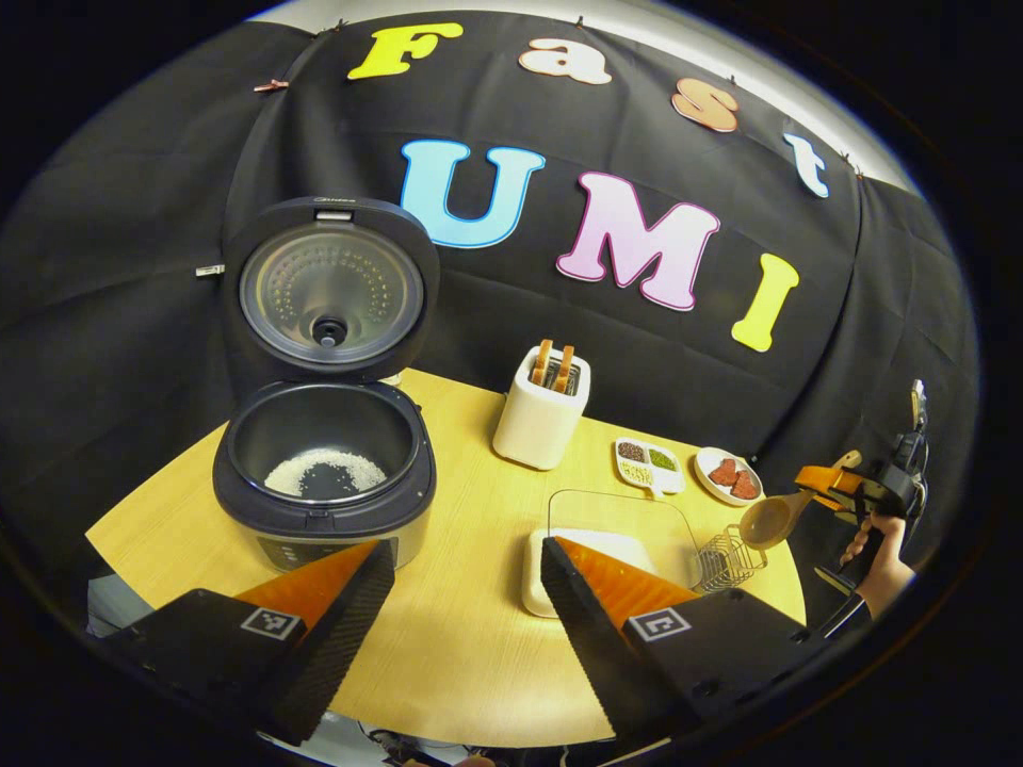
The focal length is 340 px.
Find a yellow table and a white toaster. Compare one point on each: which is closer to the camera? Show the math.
Yellow table: at (463, 638), depth ≈ 27.8 cm
White toaster: at (542, 413), depth ≈ 50.7 cm
Comparison: 27.8 < 50.7
Answer: yellow table
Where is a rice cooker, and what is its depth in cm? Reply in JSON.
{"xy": [325, 469], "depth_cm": 41.2}
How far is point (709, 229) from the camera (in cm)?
53.6
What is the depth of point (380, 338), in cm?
39.5
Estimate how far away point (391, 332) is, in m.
0.392
